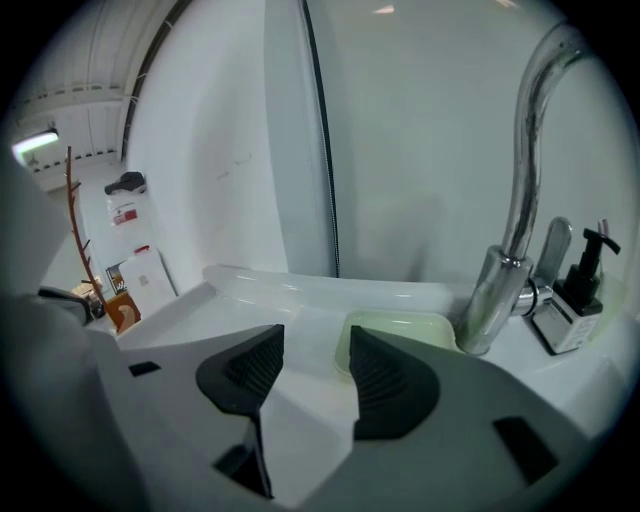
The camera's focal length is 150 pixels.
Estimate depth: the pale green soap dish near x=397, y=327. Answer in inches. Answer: That's 6.0 inches.
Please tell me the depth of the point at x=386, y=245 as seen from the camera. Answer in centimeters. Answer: That's 31.8 centimeters.
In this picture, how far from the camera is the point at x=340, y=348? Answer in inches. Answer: Roughly 5.6 inches from the viewpoint.
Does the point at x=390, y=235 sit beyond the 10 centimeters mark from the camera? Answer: yes
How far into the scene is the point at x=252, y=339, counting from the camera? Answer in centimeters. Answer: That's 6.3 centimeters.
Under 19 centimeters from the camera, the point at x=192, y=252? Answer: no
